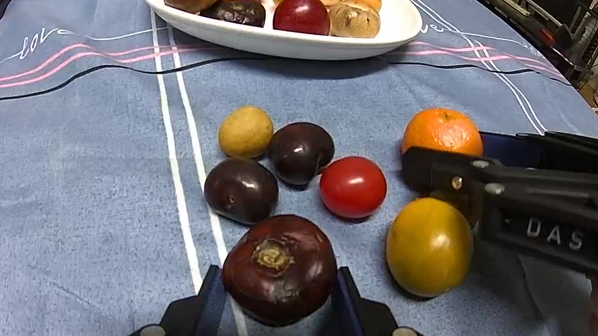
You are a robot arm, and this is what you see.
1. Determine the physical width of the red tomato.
3.1 centimeters
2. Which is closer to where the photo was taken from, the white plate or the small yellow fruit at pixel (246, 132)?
The small yellow fruit
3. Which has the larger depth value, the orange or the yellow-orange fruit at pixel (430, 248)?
The orange
